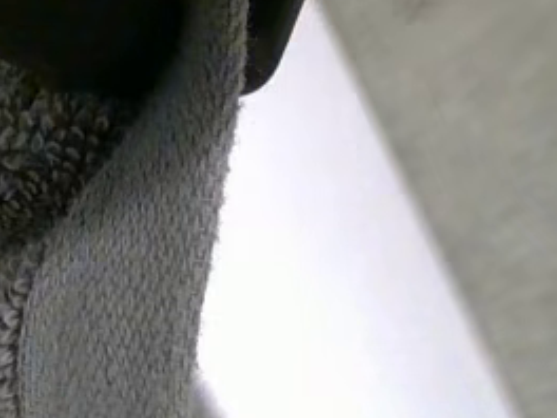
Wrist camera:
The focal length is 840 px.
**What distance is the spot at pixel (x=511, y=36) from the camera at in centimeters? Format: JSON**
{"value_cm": 63.9}

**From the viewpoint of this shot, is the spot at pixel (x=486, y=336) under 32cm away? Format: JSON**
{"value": false}

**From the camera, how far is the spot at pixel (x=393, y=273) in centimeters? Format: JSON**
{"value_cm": 62.3}

